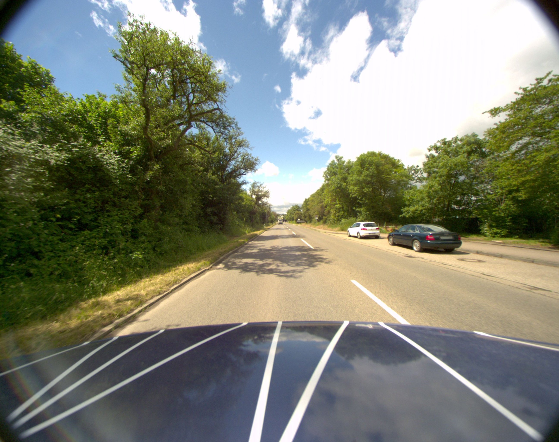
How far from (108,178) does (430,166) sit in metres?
27.7

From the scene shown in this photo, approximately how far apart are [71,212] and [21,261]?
165 centimetres

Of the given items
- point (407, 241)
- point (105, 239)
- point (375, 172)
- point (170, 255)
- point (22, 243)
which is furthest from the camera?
point (375, 172)

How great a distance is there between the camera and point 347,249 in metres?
11.3

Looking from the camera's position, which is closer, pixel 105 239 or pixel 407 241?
pixel 105 239

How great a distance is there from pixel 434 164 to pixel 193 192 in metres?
24.4

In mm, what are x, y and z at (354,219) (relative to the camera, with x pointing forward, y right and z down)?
(28147, 10536, -478)

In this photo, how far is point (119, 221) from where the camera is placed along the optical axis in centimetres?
696

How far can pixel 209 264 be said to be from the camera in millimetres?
7380

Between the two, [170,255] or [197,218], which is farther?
[197,218]

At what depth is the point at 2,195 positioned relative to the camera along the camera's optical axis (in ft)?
13.2

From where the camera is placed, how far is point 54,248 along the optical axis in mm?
5128

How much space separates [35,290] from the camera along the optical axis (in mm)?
4073

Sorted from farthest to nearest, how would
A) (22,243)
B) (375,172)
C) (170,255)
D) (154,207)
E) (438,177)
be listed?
(375,172) > (438,177) > (170,255) > (154,207) > (22,243)

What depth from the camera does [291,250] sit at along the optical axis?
35.6 feet

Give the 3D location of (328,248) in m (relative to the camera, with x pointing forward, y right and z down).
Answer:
(11.60, 2.83, 1.48)

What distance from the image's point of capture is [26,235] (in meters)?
4.22

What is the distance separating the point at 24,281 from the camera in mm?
4407

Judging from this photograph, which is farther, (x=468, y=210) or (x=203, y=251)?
(x=468, y=210)

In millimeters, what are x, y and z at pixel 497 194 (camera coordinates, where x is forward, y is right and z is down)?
(19280, 21300, -2769)

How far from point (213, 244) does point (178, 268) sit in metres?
6.20

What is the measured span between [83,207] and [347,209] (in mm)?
29504

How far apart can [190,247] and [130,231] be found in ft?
10.1
